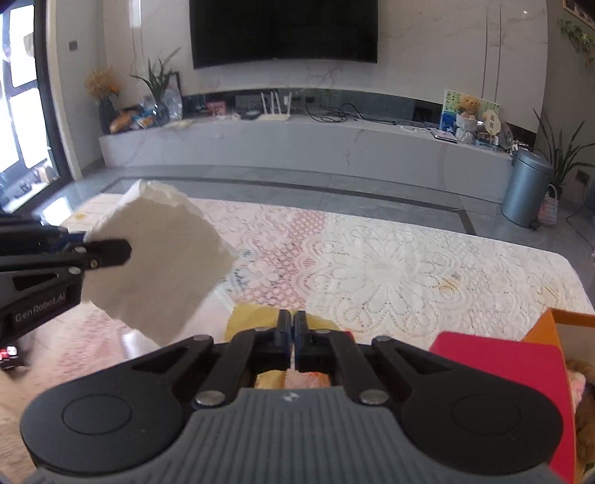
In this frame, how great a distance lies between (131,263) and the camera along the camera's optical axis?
165 millimetres

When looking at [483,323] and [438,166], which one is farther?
[438,166]

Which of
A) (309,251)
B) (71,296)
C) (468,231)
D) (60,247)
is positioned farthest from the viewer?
(468,231)

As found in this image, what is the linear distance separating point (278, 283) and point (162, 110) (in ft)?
6.521

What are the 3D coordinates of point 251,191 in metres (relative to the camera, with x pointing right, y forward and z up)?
(-0.225, 1.492, 0.329)

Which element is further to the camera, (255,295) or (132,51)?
(132,51)

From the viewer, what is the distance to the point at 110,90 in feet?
5.554

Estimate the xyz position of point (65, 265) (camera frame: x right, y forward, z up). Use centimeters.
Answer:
(-12.2, 11.3, -0.8)

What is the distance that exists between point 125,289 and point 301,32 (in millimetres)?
1694

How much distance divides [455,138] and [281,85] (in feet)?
3.734

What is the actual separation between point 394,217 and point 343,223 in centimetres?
89.8

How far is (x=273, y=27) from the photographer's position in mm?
1260

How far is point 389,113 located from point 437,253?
1.462 meters

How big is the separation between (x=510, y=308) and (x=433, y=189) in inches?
53.57

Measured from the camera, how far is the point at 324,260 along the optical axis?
0.399m

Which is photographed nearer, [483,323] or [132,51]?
[483,323]

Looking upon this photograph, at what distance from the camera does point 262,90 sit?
1.613m

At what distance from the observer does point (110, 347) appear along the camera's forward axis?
0.279m

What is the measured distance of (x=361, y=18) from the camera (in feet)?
3.639

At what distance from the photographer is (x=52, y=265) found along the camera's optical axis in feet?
0.351

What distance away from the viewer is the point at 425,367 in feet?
0.237

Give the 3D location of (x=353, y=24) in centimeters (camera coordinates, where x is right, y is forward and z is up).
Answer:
(33.9, 114.4, 126.3)

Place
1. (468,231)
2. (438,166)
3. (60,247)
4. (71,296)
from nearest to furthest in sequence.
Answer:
(71,296), (60,247), (468,231), (438,166)
